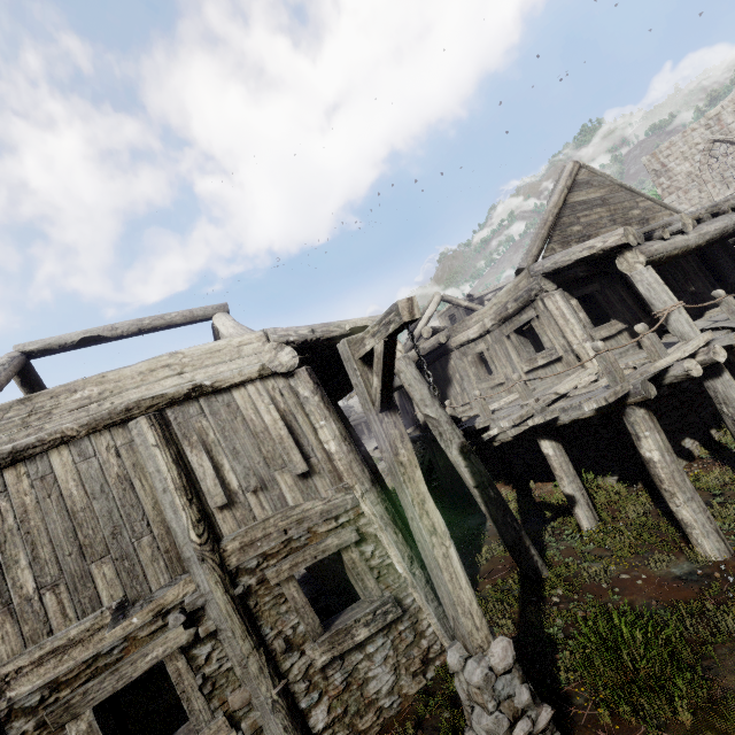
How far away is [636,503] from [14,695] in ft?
34.4

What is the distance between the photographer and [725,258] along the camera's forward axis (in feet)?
41.4

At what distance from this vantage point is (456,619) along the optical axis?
3.87 meters

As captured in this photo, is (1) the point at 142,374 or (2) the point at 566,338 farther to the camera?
(2) the point at 566,338

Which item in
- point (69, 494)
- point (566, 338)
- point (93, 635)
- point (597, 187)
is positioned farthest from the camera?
point (597, 187)

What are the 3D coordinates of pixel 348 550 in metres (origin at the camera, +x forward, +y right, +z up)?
(5.57, -0.29, -2.78)

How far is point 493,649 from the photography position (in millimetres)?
3773

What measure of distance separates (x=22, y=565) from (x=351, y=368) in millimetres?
4489

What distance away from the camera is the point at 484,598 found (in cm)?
654

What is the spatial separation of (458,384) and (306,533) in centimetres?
973

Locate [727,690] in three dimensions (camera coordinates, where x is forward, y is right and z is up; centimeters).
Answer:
(372, 364, -327)

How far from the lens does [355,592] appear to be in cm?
800

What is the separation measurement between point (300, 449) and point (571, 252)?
7604mm

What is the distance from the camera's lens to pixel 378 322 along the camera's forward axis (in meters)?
3.39

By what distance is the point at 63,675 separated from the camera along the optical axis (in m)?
4.09

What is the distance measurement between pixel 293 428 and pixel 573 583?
536cm

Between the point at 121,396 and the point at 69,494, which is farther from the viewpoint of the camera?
the point at 121,396

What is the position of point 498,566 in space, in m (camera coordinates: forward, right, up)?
(7.55, 2.70, -4.09)

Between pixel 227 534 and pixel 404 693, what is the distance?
3.33m

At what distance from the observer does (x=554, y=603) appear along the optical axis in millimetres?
5902

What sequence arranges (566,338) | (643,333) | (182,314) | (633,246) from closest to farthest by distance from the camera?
(643,333)
(633,246)
(566,338)
(182,314)

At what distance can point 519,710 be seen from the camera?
11.9 feet

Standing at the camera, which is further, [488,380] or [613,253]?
[488,380]
